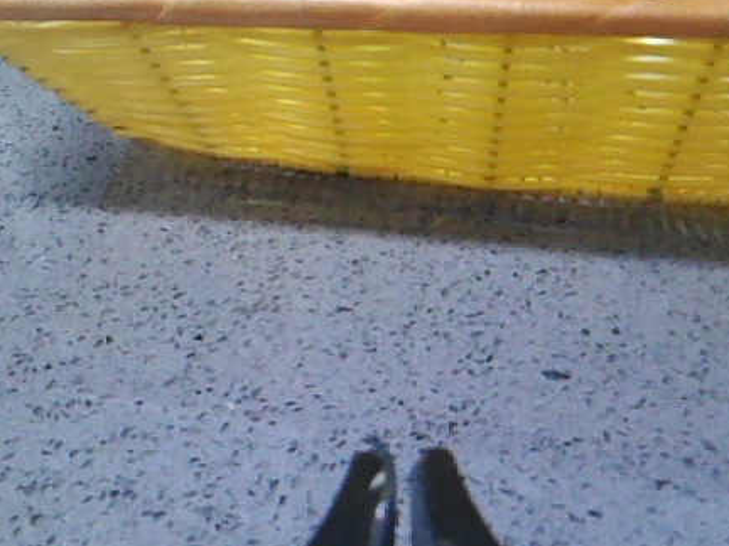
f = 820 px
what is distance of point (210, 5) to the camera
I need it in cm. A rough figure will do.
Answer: about 20 centimetres
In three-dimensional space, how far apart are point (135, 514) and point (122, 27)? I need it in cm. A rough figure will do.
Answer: about 12 centimetres
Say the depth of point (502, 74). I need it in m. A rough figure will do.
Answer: about 0.20 metres
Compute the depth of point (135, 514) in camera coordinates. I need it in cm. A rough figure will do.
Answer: about 16 centimetres
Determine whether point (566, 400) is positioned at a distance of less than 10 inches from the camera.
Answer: yes
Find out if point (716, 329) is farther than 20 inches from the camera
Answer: no
